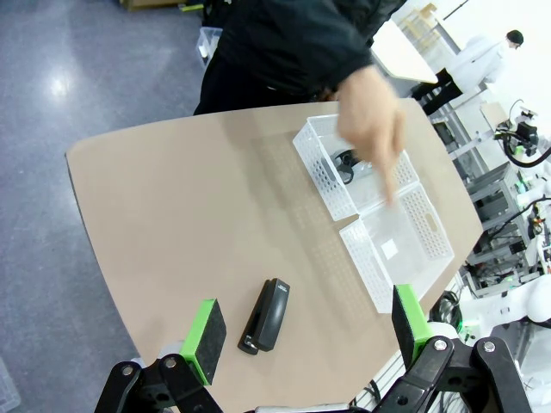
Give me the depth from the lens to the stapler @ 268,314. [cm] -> 42.6 centimetres
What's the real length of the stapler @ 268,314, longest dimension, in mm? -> 123 millimetres
